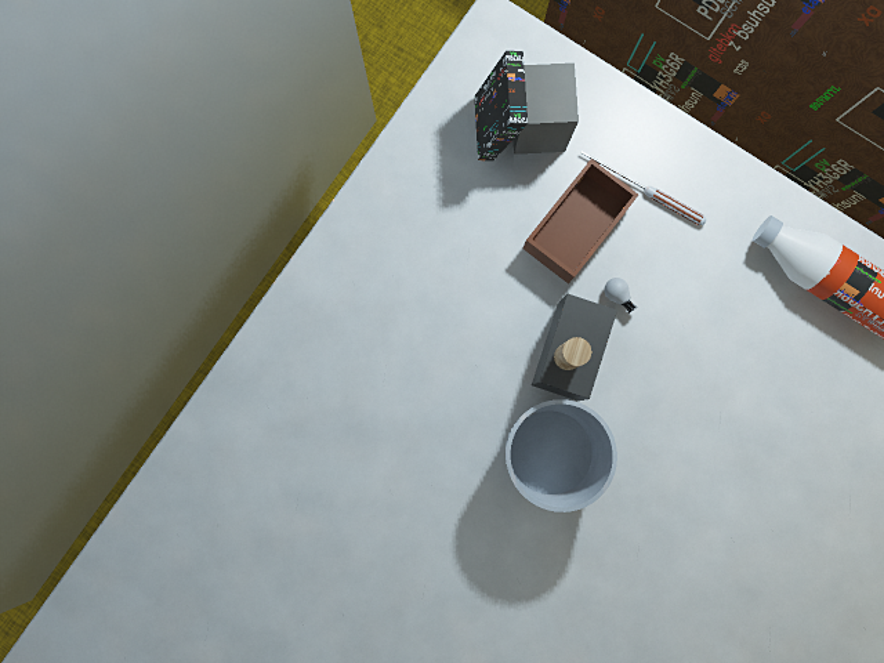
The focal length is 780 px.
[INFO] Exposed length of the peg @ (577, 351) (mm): 53
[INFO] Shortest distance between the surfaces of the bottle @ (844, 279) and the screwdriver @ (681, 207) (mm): 48
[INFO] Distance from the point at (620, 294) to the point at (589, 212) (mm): 94
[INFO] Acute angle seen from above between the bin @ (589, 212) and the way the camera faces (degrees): 39
